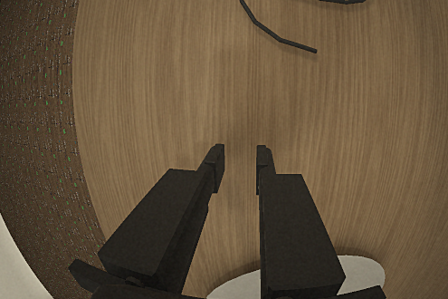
Which way, and how far, should the hand shift sideways to be centered on the point at [395, 142]? In meters, please. Roughly is fine. Positive means right.
=> 0.15
how far forward must the claw go to be level with the point at [395, 142]
In meters, please. Roughly is fine.
=> 0.02
